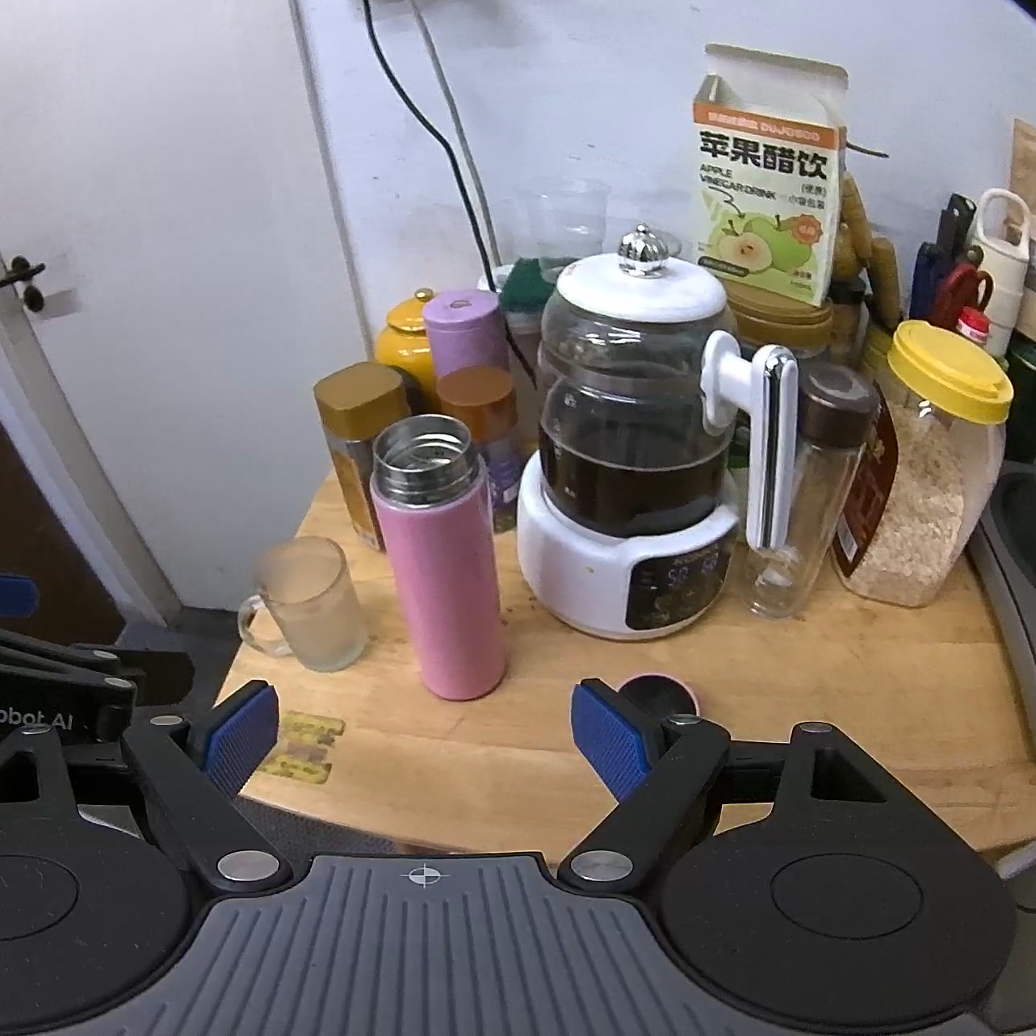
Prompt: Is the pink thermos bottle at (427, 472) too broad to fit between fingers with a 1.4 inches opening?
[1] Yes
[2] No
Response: 1

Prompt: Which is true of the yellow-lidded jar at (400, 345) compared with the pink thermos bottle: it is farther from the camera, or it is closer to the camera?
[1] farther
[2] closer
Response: 1

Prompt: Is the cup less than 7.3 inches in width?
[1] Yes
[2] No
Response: 1

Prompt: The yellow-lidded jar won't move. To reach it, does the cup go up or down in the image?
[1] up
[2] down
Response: 1

